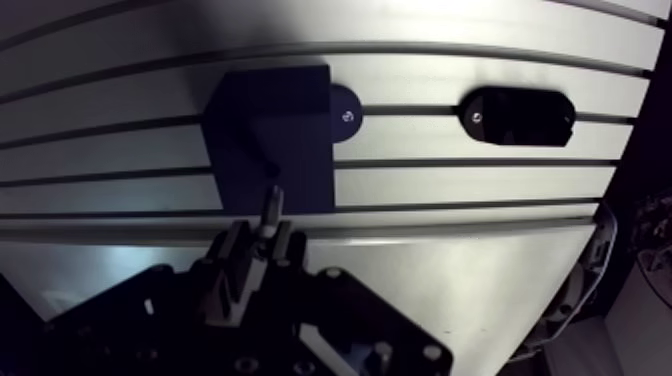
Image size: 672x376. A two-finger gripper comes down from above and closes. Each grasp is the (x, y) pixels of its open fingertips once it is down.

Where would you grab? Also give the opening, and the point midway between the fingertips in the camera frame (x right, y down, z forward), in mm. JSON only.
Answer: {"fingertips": [[520, 148], [522, 71]], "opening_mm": 71, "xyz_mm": [147, -67, 266]}

